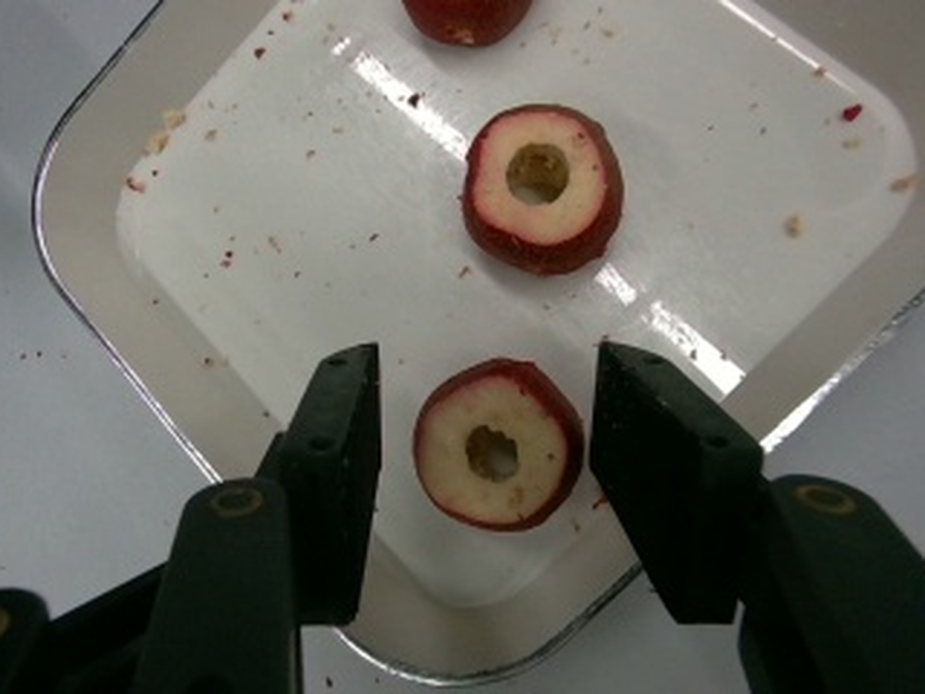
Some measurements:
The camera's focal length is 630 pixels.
Query: Grasp planning: width of the fruit in inches? Return JSON.
Result: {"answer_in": 1.1}
